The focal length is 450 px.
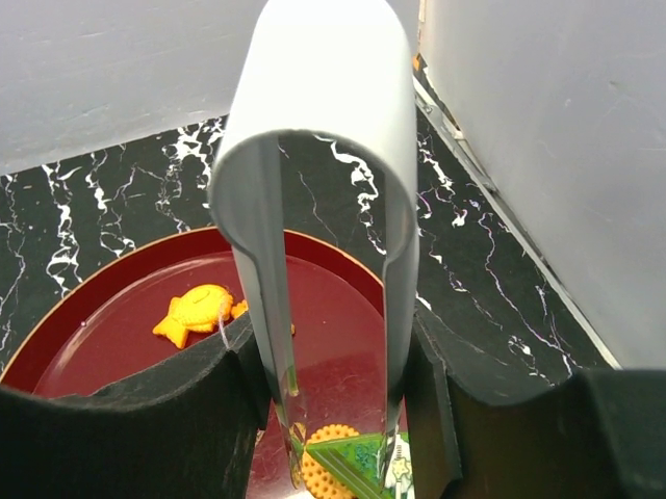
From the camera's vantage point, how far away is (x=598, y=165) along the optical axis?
12.59 inches

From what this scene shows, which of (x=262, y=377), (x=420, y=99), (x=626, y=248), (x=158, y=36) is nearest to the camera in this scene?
(x=262, y=377)

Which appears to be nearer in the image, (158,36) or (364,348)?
(364,348)

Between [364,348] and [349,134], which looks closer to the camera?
[349,134]

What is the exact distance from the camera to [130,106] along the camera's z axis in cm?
47.7

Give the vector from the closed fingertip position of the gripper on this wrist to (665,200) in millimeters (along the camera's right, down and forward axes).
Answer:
(210, -51, 124)

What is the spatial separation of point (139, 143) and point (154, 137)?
16mm

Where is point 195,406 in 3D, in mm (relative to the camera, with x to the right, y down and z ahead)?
(-23, 26, 75)

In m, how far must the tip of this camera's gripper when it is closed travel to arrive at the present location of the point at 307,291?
0.229

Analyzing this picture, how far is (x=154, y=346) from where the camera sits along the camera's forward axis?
35.7 centimetres

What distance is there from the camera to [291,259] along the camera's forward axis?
1.290 ft

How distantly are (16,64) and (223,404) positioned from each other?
0.465m

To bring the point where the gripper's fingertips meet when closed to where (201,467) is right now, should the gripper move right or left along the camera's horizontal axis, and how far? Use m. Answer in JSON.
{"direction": "left", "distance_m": 0.024}

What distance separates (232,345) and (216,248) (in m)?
0.307

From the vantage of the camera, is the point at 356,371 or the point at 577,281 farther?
the point at 577,281

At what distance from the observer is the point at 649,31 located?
0.251 m

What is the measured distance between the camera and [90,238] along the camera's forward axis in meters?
0.422

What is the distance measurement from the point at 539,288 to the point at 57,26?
0.476 metres

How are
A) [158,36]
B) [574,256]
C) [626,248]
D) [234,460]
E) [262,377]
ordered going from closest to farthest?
1. [234,460]
2. [262,377]
3. [626,248]
4. [574,256]
5. [158,36]

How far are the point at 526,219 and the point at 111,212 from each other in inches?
15.81

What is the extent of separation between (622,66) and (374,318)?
0.244m

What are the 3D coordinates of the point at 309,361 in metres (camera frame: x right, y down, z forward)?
(-0.017, 0.085, 0.342)

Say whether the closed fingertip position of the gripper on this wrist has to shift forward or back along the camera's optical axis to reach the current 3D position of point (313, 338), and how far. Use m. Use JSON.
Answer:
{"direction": "forward", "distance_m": 0.204}

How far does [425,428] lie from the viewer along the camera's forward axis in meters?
0.100

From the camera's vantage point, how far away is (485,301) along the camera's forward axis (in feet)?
1.201

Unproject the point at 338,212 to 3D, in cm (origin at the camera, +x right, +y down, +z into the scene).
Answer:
(0.6, -3.5, 42.6)

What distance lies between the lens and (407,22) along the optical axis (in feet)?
1.706
